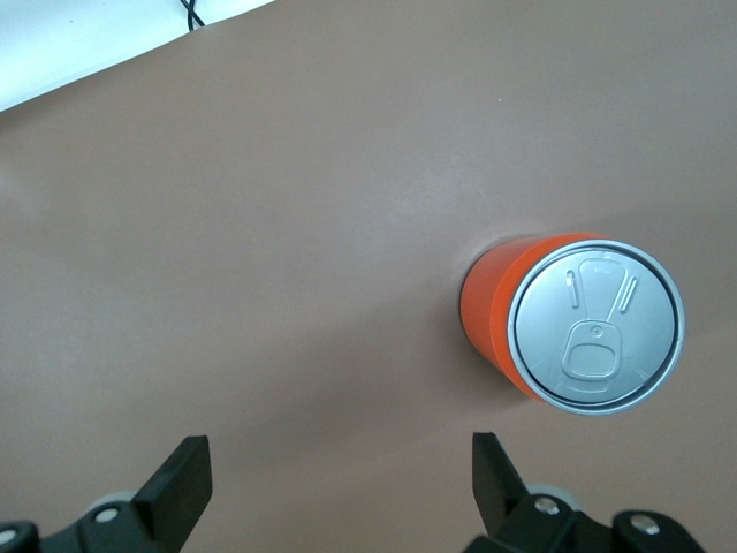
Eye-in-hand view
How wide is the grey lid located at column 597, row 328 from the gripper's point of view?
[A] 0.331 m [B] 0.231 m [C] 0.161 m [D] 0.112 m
[C]
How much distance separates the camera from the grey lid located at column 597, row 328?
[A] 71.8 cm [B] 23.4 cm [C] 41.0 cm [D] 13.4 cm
[C]
